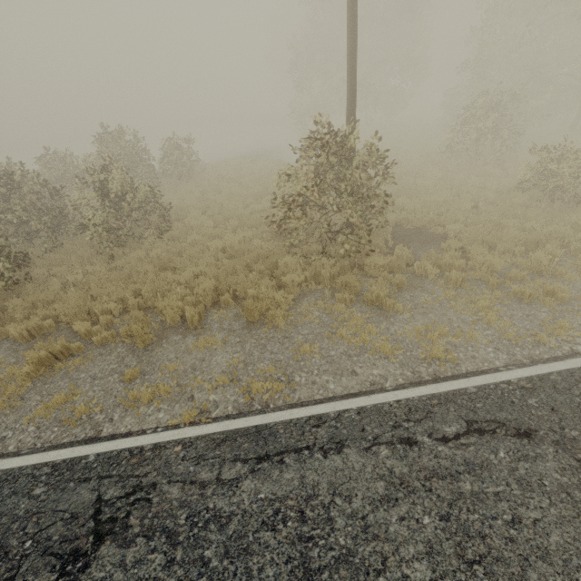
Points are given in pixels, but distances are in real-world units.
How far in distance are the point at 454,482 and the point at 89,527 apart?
14.4 feet

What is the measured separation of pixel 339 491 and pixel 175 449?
2.35 m

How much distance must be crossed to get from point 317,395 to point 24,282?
10002 mm

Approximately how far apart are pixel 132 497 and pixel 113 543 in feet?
1.53

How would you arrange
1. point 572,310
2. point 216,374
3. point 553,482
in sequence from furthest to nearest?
1. point 572,310
2. point 216,374
3. point 553,482

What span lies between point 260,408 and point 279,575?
2.09 m

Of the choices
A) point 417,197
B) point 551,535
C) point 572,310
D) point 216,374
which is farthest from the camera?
point 417,197

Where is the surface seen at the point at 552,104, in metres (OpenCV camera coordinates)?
(16.47, -11.67, 18.27)

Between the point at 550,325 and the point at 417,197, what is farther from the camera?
the point at 417,197

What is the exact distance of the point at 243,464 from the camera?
154 inches

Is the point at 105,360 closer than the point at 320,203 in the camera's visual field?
Yes

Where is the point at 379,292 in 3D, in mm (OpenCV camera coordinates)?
(2024, 51, 6574)

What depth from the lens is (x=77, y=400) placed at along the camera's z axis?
5312 mm

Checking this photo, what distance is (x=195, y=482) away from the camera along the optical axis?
3.78 metres

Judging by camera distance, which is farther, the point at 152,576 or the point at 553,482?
the point at 553,482

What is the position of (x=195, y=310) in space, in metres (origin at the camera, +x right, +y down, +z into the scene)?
(-2.19, 0.45, 6.69)

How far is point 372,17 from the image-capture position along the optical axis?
22938mm

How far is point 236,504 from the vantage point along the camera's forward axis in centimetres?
352

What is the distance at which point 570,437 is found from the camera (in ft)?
12.4

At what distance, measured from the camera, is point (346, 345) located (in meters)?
5.78

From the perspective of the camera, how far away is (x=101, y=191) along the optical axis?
9.79 metres

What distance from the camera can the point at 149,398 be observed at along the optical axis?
16.8 feet
